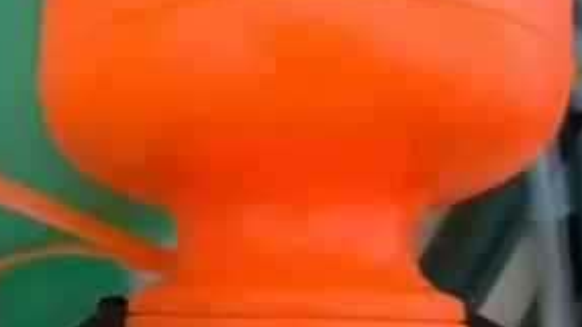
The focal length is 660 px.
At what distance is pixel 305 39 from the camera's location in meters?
0.075

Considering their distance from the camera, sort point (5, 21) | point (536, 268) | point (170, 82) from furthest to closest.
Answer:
point (536, 268) > point (5, 21) > point (170, 82)

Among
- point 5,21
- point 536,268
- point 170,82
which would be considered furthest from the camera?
point 536,268

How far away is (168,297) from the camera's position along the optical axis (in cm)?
7.9

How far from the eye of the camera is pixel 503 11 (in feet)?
0.272

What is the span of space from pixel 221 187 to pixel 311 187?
0.011 m

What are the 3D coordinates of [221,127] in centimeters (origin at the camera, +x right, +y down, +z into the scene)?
(-0.8, -0.4, 7.8)

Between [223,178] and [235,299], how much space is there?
0.016 m

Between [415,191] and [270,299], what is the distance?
0.082ft

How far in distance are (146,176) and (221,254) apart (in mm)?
16

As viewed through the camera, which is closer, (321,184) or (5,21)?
(321,184)

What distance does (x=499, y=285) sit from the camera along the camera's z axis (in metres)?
0.249

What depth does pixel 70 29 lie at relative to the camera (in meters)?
0.086

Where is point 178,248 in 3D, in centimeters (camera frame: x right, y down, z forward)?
(-1.6, 1.2, 8.9)

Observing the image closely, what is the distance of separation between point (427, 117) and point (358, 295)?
0.022 metres

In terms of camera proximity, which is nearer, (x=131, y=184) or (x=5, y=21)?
(x=131, y=184)

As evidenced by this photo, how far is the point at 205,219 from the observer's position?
85 mm

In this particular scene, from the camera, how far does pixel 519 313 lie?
25.5 cm

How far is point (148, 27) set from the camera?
78mm

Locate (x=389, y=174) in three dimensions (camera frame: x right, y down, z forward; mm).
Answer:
(12, 2, 83)

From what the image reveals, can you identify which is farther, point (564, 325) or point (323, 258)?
point (564, 325)

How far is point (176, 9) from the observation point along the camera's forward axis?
0.077 m

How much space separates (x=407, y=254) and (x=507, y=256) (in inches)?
7.02
